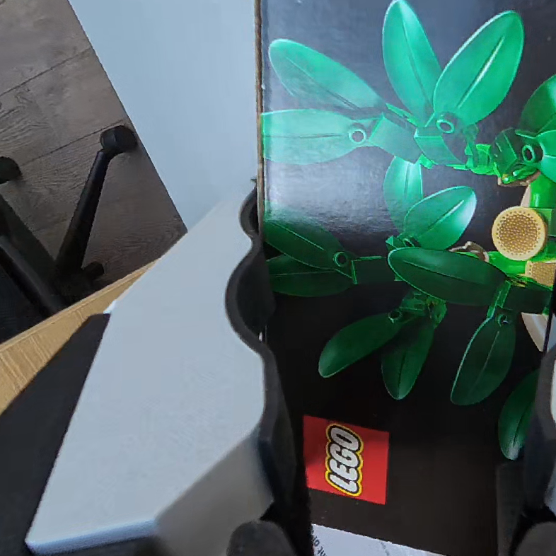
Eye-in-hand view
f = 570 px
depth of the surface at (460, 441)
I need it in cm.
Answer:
Relative to the camera, the surface at (460, 441) sits at a depth of 11.7 centimetres.
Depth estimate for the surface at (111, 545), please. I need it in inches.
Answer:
In this image, the depth of the surface at (111, 545) is roughly 2.7 inches.
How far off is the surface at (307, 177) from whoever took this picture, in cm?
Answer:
The depth of the surface at (307, 177) is 10.8 centimetres.
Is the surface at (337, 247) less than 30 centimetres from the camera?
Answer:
Yes.
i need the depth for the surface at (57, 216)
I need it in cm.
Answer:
The estimated depth of the surface at (57, 216) from the camera is 167.4 centimetres.
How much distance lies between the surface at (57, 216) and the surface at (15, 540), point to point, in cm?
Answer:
Straight-line distance, the surface at (57, 216) to the surface at (15, 540): 169.5 centimetres.
